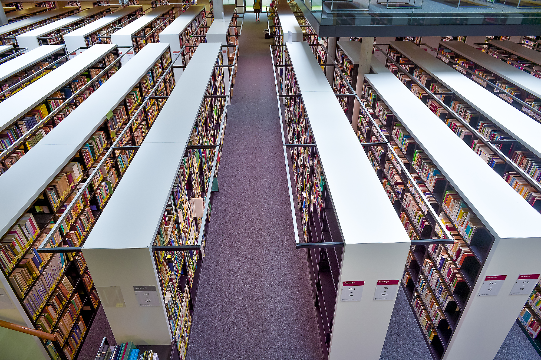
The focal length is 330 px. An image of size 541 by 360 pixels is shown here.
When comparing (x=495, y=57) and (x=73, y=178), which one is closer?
(x=73, y=178)

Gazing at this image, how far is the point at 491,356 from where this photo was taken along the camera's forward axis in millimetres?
3188

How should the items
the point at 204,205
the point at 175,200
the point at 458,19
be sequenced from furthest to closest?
the point at 458,19 → the point at 204,205 → the point at 175,200

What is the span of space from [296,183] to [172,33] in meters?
5.42

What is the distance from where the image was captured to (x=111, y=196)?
2.99 m

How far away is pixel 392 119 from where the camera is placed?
15.9 ft

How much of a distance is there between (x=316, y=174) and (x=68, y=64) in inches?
201

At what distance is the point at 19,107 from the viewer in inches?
172

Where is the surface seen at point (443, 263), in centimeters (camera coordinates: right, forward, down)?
(175, 338, 85)

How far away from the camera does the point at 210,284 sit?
4355mm

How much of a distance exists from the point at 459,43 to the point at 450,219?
516 centimetres

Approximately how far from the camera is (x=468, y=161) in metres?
3.26

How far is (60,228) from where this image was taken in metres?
3.43

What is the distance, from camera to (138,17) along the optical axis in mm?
12766

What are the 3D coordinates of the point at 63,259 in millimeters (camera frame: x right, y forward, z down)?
(-2140, 3447, 818)

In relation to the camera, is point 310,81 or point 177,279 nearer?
point 177,279

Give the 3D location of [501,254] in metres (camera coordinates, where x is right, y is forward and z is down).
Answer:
(1.74, 2.51, 0.56)

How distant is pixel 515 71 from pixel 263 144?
15.6ft

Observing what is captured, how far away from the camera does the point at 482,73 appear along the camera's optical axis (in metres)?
6.41

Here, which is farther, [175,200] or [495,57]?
[495,57]

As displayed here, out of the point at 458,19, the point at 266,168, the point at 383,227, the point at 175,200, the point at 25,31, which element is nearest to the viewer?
the point at 383,227

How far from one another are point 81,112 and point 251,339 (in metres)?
3.56

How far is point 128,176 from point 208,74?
3.13 metres
